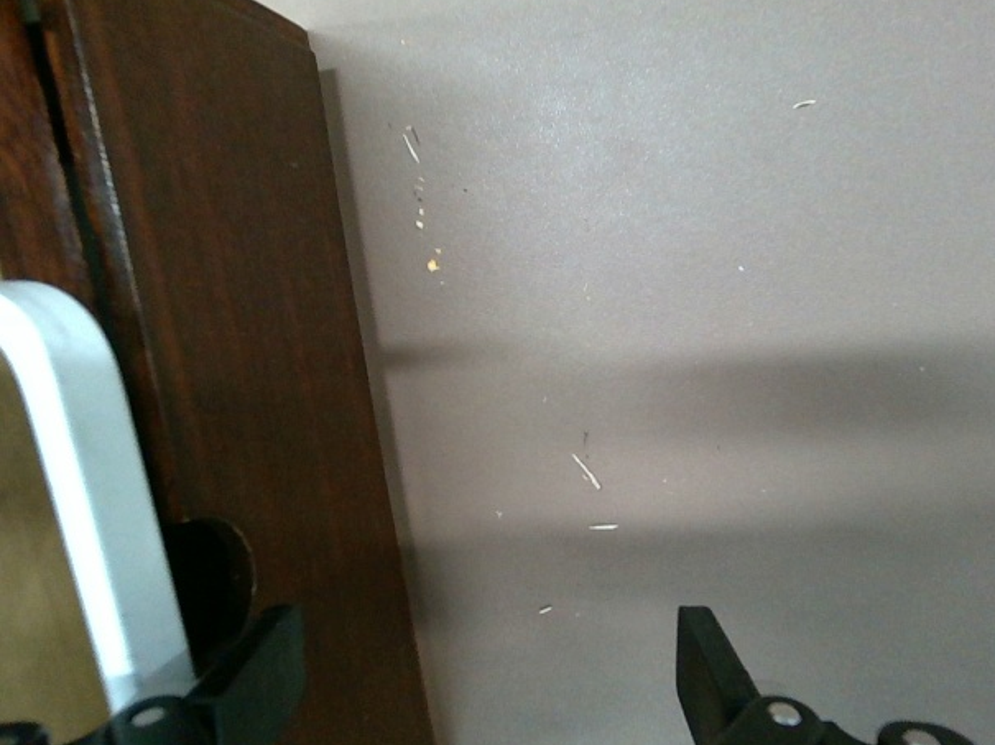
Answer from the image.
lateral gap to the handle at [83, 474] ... left: 6.8cm
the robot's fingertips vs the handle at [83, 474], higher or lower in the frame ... lower
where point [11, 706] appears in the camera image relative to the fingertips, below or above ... below
